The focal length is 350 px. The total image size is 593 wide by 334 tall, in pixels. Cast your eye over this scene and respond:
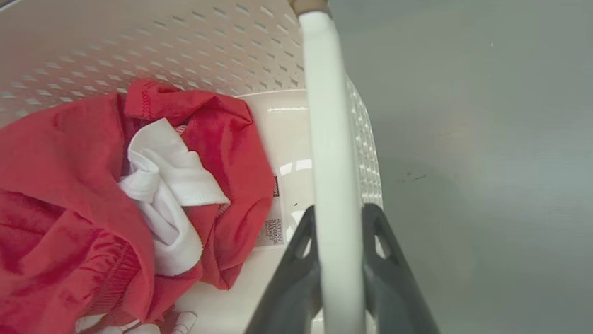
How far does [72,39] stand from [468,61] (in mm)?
295

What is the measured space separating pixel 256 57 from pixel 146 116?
3.35 inches

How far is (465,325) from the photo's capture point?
0.287 metres

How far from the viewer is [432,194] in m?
0.317

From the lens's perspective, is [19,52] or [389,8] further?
[389,8]

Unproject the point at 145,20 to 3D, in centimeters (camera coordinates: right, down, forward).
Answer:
(-7.4, -7.2, 19.7)

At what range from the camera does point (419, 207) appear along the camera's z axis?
321mm

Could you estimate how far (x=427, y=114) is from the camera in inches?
12.88

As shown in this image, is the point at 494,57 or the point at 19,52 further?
the point at 494,57

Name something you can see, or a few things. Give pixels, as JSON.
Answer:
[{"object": "crumpled red garment", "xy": [45, 227]}, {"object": "white cloth", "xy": [167, 200]}]

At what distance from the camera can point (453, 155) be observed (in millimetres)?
311

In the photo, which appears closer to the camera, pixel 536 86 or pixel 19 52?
pixel 19 52

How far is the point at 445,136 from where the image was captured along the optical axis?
31.6cm

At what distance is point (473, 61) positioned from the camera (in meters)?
0.312

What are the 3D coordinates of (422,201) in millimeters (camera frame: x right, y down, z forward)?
(120, 32, 321)

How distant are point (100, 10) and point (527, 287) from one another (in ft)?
1.144

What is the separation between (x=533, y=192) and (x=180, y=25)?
0.945ft

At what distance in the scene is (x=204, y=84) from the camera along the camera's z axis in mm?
252
